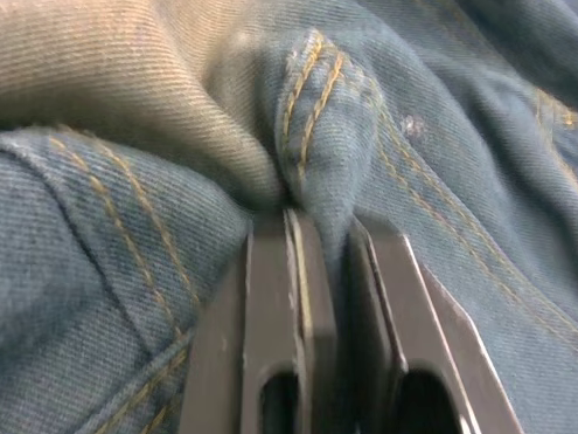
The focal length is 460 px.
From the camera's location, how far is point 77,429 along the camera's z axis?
0.223 feet

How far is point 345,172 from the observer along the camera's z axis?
8.8cm

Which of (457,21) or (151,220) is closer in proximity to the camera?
(151,220)

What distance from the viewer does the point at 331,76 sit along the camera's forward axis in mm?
96

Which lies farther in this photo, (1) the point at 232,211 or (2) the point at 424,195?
(2) the point at 424,195

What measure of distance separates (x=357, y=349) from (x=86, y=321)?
4.2cm

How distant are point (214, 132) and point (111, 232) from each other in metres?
0.03

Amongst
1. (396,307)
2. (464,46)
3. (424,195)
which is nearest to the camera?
(396,307)

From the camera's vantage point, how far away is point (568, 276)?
12.9 cm

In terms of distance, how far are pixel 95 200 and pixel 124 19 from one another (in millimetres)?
33

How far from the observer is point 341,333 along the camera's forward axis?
2.98 inches

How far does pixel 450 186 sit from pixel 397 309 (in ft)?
0.21

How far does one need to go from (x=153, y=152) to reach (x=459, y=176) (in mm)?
78

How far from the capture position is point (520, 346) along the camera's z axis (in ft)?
0.36

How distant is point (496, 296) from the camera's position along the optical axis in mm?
113

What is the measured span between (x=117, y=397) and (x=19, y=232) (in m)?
0.03

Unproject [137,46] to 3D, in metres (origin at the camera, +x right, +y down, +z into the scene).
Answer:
(-0.026, -0.029, 0.078)

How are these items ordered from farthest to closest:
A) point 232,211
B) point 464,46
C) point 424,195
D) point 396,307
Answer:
point 464,46 > point 424,195 > point 232,211 > point 396,307

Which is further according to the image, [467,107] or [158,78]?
[467,107]

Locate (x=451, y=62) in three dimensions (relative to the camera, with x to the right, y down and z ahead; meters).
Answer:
(0.050, -0.048, 0.140)

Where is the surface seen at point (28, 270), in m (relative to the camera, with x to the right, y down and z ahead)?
(-0.036, 0.007, 0.063)

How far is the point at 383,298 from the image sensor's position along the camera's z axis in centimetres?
6.5

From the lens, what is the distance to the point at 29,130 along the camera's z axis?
7.0 centimetres
